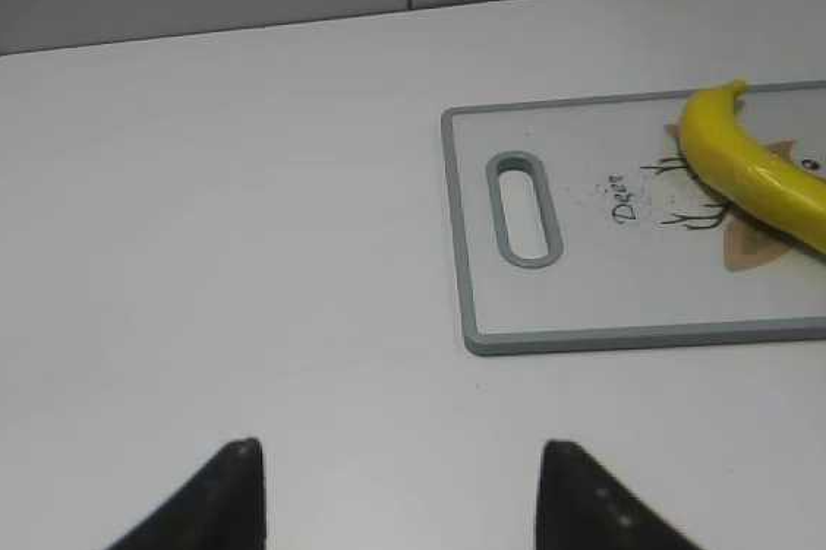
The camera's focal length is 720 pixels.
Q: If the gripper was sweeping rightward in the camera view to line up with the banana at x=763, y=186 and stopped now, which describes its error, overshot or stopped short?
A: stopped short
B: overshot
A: A
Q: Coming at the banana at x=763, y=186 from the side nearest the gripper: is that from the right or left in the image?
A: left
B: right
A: A
